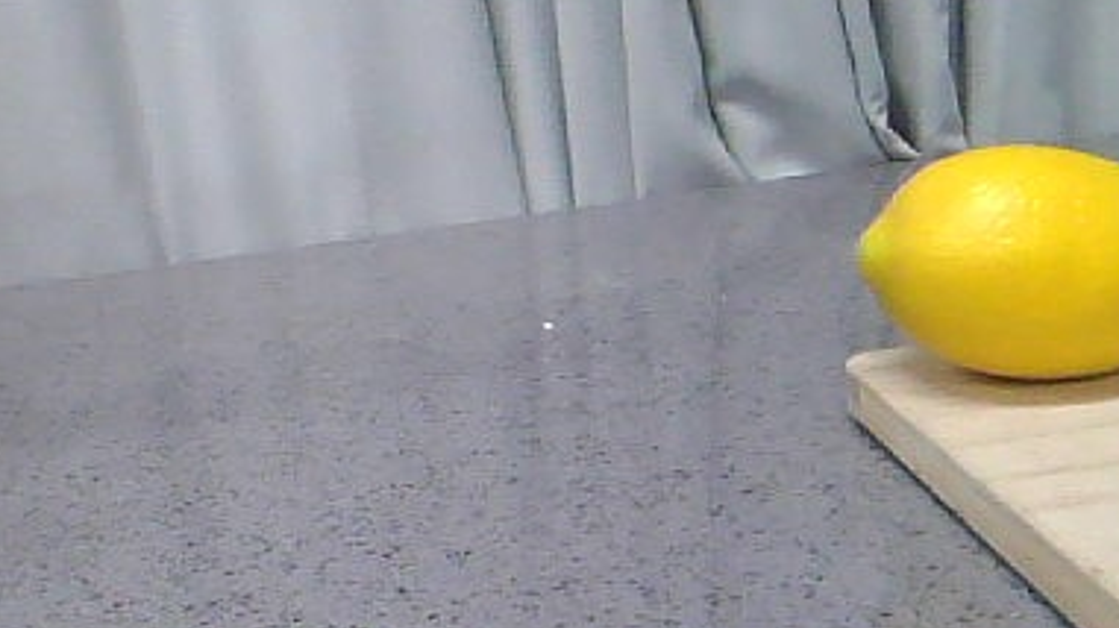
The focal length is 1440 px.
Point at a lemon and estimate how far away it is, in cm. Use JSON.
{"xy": [1020, 256], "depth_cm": 37.5}
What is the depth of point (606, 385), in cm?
50.5
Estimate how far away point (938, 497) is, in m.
0.389
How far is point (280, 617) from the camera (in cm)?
37.7
